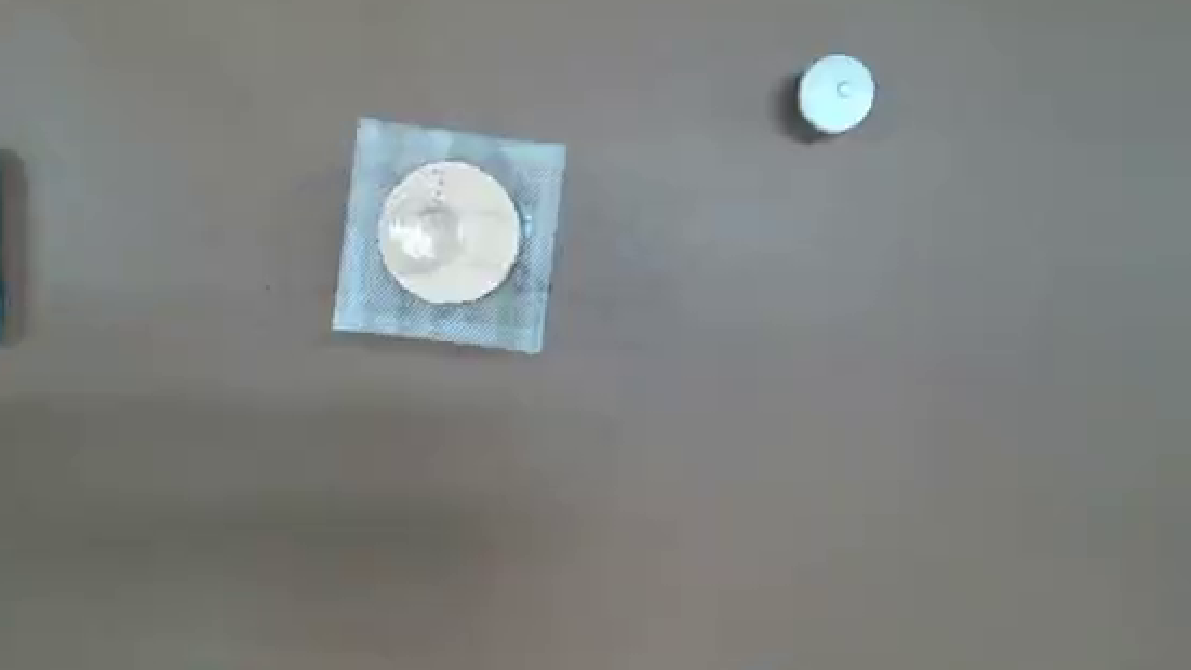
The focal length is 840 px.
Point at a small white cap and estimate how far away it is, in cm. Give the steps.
Location: (839, 83)
Endpoints: (836, 55), (836, 132)
Apparent span = 132 - 55 = 77 px
True span ~ 5.3 cm
Distance = focal length * true span / apparent span = 840 * 5.3 / 77 = 57.8 cm
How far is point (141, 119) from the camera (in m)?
0.617
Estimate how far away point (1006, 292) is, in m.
0.624
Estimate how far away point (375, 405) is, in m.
0.640
